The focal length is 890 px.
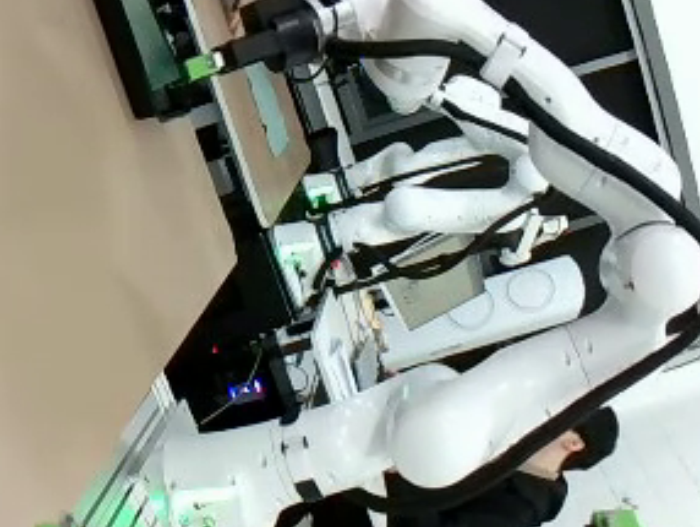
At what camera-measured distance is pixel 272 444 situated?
1.056m

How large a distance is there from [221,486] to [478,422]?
0.313 metres

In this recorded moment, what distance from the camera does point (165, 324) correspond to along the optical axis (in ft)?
2.726

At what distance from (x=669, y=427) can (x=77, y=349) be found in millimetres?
4476

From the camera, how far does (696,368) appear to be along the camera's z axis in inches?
200.14

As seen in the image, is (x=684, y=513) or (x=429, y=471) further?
(x=684, y=513)

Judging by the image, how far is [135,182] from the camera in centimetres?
87.1

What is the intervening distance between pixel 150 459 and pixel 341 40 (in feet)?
1.813

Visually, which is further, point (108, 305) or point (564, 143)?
point (564, 143)

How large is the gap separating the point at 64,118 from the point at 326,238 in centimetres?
145.5

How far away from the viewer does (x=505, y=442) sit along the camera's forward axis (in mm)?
1022

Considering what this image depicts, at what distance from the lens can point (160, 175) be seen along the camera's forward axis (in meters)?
0.963

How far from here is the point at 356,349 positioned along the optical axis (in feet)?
8.746

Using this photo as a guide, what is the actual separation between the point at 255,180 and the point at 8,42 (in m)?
1.442

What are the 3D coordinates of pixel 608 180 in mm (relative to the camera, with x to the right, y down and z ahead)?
(291, -95, 971)

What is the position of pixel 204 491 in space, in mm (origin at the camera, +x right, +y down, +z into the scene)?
(-173, 270, 1022)

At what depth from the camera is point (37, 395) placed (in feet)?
1.807

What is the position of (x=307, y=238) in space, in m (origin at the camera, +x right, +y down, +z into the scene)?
(-0.111, -0.064, 2.314)

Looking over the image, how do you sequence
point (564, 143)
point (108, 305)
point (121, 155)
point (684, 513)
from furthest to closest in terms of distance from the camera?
point (684, 513) → point (564, 143) → point (121, 155) → point (108, 305)

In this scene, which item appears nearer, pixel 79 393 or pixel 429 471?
pixel 79 393

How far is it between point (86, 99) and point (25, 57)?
115 mm

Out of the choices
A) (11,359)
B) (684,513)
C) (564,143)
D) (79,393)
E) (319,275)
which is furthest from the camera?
(684,513)

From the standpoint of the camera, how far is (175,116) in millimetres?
1002
